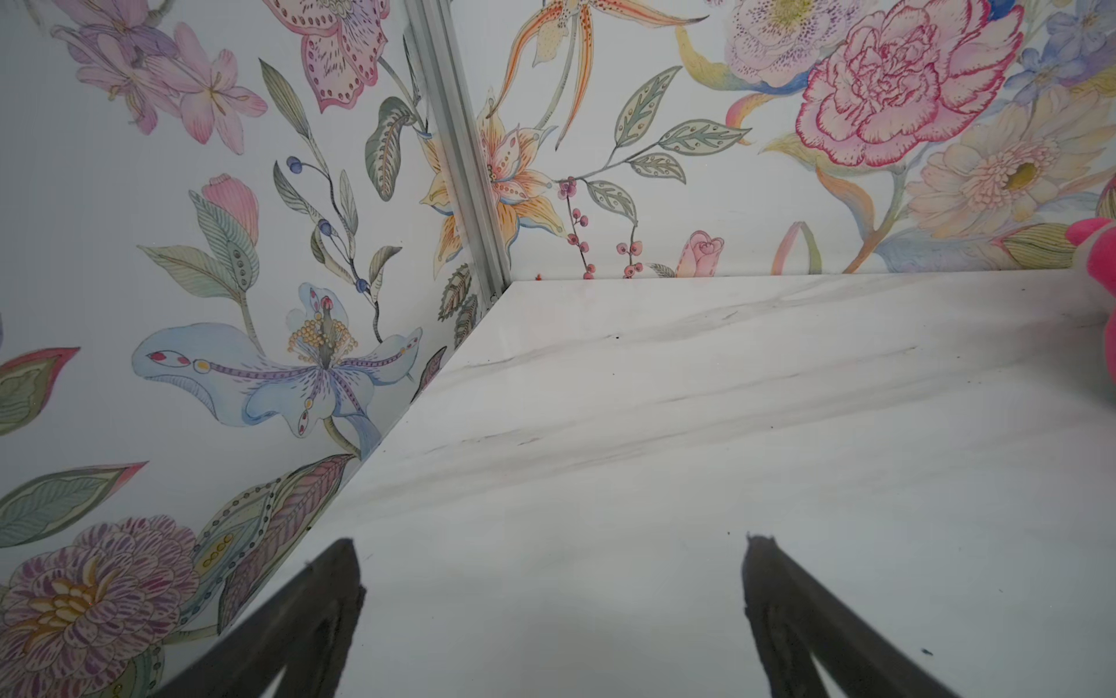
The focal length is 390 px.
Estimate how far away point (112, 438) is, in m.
0.214
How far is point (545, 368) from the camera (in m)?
0.359
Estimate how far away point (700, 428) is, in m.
0.270
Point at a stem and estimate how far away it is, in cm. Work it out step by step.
Pixel: (331, 427)
Opposite edges: (325, 419), (354, 455)
Apparent size = √((354 - 325)² + (455 - 419)²) = 46 px
Real size ≈ 4.4 cm
Distance from the camera = focal length × real size / apparent size = 390 × 4.4 / 46 = 37.3 cm
